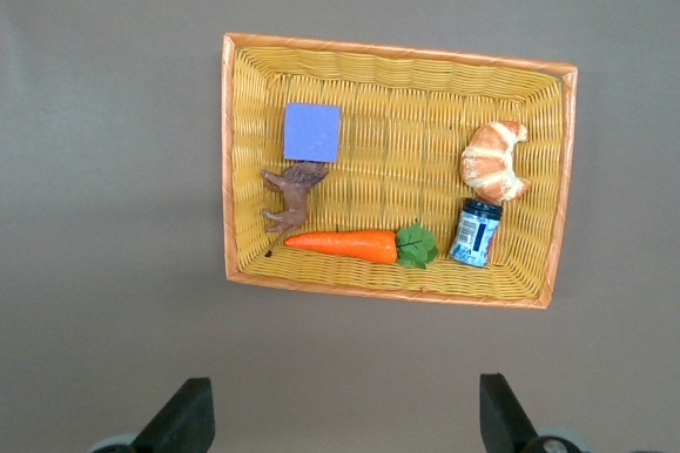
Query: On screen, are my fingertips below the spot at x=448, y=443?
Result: no
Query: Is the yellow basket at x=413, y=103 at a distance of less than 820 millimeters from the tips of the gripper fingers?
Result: yes
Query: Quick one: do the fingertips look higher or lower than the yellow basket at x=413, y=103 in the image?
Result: lower
